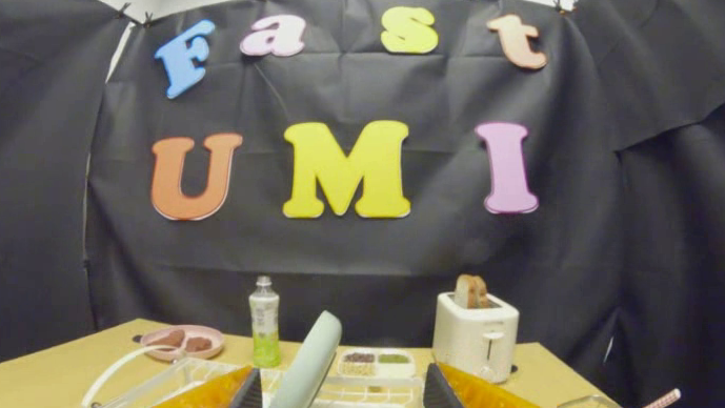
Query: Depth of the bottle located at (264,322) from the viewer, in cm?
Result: 62.0 cm.
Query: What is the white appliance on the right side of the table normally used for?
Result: Browning slices of bread
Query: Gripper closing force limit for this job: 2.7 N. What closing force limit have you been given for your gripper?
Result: 2.7 N
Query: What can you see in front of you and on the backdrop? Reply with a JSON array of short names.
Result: ["toaster", "bread", "bottle", "pink dish", "divided white tray", "white wire rack", "large colourful letters", "black cloth backdrop", "table"]
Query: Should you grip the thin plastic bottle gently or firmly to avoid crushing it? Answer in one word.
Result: Gently
